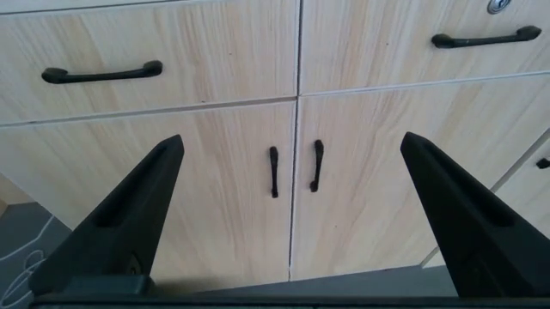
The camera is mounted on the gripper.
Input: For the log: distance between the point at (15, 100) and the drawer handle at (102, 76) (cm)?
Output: 12.3 cm.
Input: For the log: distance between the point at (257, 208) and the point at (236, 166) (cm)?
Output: 15.8 cm.
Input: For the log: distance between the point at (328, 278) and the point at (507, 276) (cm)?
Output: 101.1 cm.
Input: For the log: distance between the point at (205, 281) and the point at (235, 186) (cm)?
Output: 51.9 cm.
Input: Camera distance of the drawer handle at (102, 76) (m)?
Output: 0.312 m.
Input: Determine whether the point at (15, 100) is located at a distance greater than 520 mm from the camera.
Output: No.
